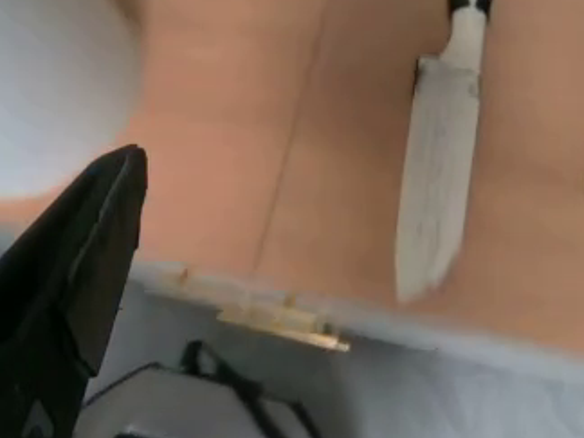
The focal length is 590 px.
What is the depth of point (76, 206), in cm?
10.1
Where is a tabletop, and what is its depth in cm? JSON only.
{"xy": [296, 38], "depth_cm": 39.0}
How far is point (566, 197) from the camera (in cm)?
33.5
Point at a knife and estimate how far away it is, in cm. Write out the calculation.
Pixel: (449, 146)
Opposite edges: (411, 106), (479, 115)
Apparent size = √((479 - 411)² + (115 - 106)²) = 69 px
Actual size ≈ 4.1 cm
Distance from the camera = focal length · actual size / apparent size = 590 · 4.1 / 69 = 35.1 cm
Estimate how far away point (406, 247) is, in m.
0.34
